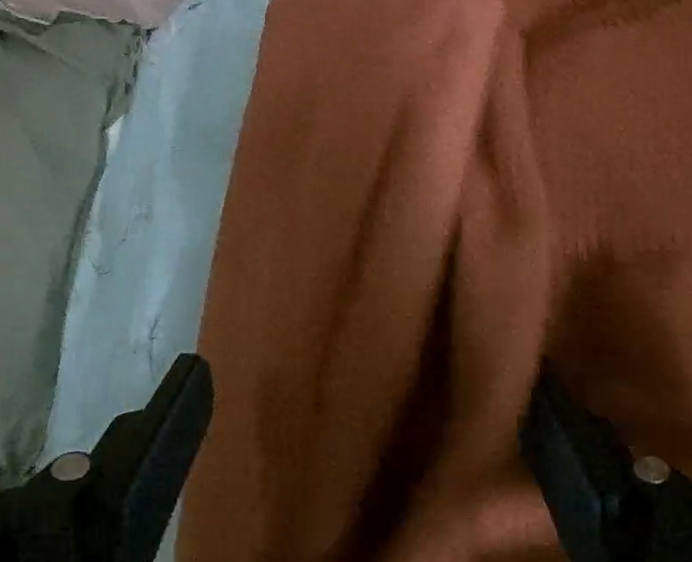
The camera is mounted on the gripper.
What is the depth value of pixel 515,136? In this image, the depth of pixel 515,136 is roughly 0.129 metres.
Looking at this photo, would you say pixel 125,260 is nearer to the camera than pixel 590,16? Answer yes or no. No.
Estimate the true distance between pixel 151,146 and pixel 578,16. The distance separating pixel 151,146 and pixel 578,16 is roughly 0.375 metres.
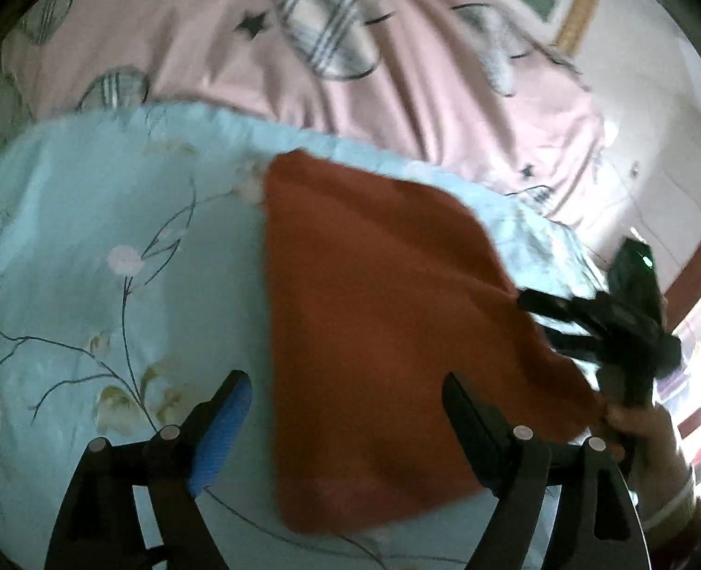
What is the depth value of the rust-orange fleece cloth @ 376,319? In this image, the depth of the rust-orange fleece cloth @ 376,319 is roughly 0.189 metres.
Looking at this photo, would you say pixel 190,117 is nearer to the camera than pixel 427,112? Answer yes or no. Yes.
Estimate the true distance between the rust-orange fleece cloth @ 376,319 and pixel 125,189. The distance separating the rust-orange fleece cloth @ 376,319 and pixel 125,189 is roughly 0.255 metres.
